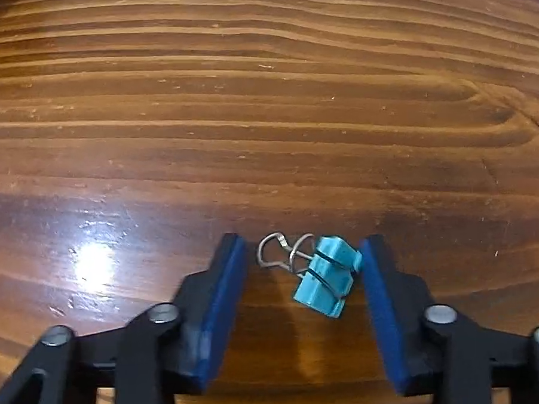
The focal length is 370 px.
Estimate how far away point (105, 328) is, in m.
0.11
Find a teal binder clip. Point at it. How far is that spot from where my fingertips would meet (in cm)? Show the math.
Where the fingertips would meet: at (302, 245), depth ≈ 13.1 cm
Teal binder clip: at (328, 273), depth ≈ 12.1 cm
Forward = object depth - fingertip depth = 12.1 - 13.1 = -1.0 cm
Right of the fingertips ≈ 0.9 cm
Down from the fingertips ≈ 0.7 cm
Straight-line distance = √(forward² + right² + down²) = √((-1.0)² + 0.9² + 0.7²) = 1.5 cm
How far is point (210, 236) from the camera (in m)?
0.13
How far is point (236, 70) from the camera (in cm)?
15.8
